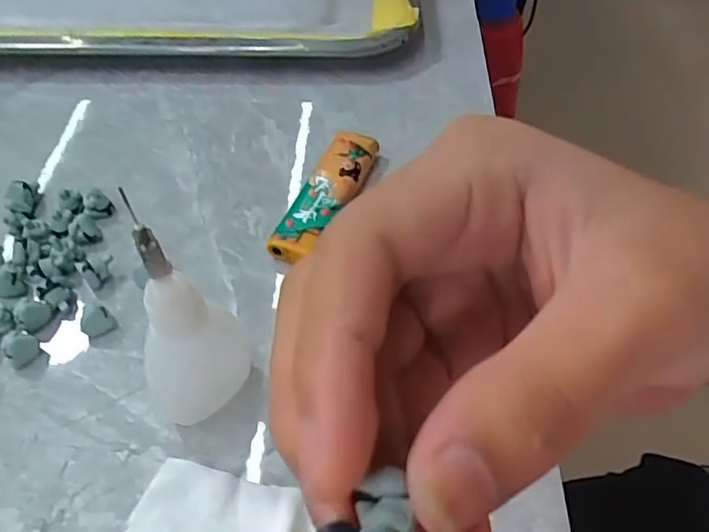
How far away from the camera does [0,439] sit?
0.662 ft

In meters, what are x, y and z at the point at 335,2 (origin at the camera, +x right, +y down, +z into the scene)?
(-0.012, -0.165, 0.370)

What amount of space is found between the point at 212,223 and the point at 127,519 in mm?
126

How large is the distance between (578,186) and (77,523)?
177mm

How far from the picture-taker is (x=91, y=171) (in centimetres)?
28.0

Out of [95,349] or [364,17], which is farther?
[364,17]

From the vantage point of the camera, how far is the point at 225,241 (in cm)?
25.7

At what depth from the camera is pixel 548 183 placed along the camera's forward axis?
115 mm

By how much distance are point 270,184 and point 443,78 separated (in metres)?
0.126

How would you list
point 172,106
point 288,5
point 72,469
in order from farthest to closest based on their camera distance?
point 288,5 > point 172,106 > point 72,469

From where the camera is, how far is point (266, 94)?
31.9 cm

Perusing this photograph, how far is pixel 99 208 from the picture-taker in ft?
0.853

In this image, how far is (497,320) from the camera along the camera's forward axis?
0.138 m

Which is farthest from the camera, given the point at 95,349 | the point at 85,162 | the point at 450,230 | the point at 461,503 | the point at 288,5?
the point at 288,5

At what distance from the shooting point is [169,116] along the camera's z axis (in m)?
0.309

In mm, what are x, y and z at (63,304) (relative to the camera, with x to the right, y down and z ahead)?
(-113, 15, 229)

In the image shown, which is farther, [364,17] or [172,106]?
[364,17]

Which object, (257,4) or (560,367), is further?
(257,4)

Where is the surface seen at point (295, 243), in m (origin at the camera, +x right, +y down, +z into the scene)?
(-0.024, -0.009, 0.241)

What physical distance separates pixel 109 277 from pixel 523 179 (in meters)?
0.186

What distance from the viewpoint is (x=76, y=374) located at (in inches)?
8.53

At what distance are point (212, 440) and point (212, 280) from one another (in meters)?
0.068

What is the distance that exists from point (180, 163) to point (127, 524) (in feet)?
0.545
